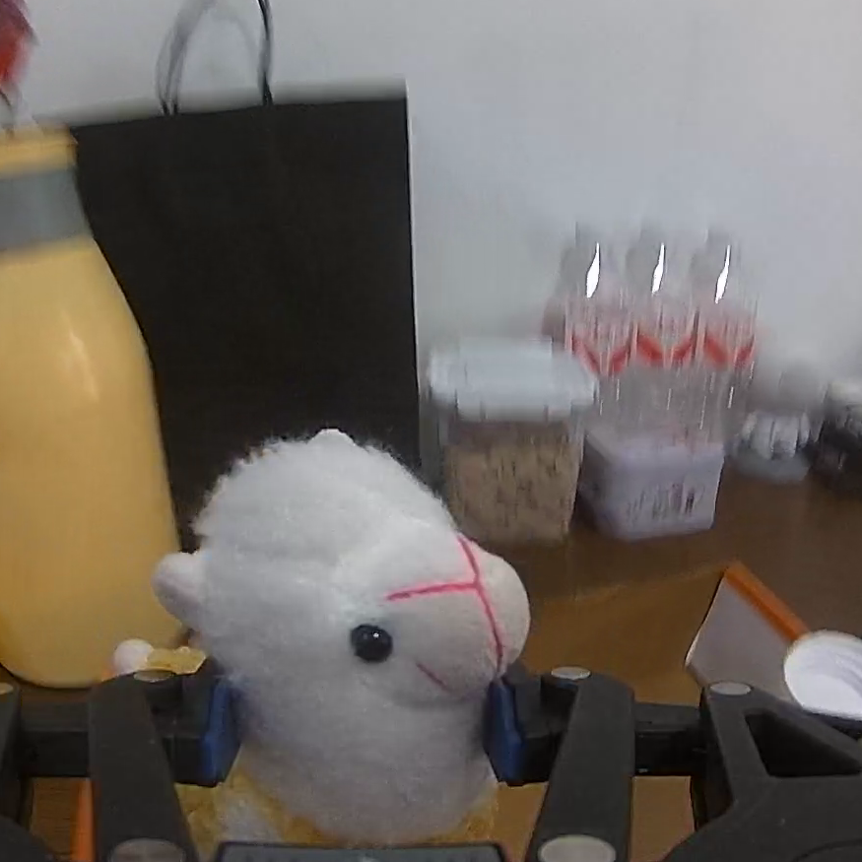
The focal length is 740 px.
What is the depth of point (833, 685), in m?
0.16
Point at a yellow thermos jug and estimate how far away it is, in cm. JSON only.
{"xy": [22, 335], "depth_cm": 33.7}
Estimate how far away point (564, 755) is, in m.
0.08
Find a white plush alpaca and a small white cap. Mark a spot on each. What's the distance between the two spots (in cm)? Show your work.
White plush alpaca: pixel (361, 629), depth ≈ 10.9 cm
Small white cap: pixel (837, 673), depth ≈ 16.7 cm
Gap in the image plane ≈ 13.4 cm
Depth gap = 16.7 − 10.9 = 5.8 cm
Distance = √(gap in the image plane² + depth gap²) = √(13.4² + 5.8²) = 14.6 cm
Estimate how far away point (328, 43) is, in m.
0.51
